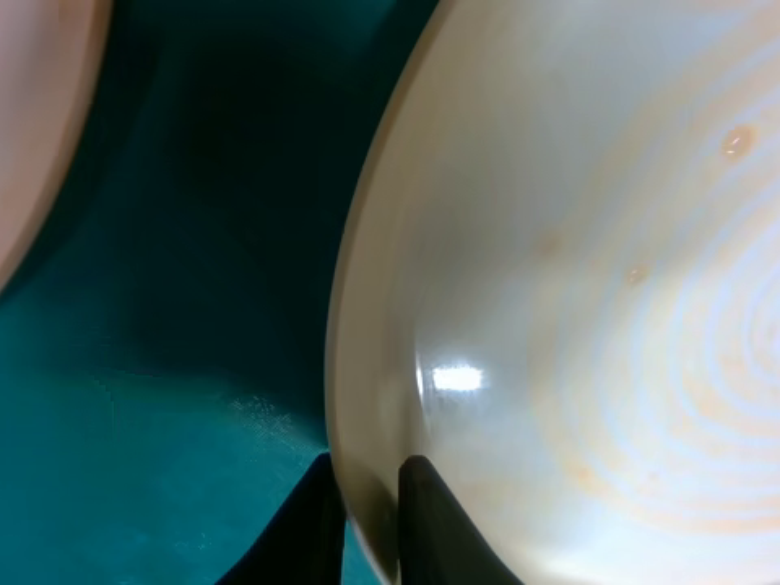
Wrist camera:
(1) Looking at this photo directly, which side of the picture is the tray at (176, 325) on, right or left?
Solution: Left.
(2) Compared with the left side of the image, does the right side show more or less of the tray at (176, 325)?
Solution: Less.
